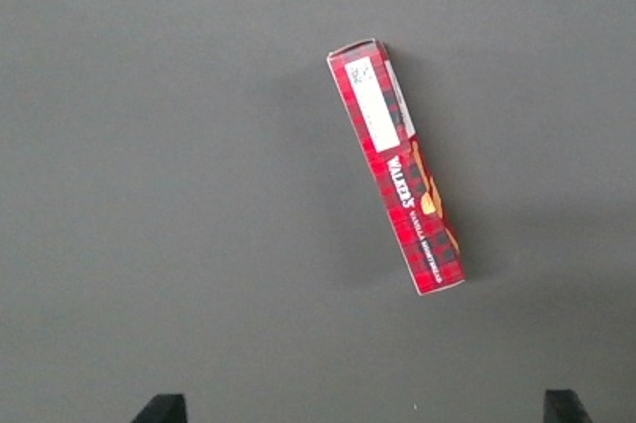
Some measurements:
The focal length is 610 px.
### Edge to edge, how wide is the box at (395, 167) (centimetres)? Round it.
~4 cm

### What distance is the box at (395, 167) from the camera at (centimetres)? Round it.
~49 cm

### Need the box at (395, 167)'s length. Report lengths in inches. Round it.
~8 in

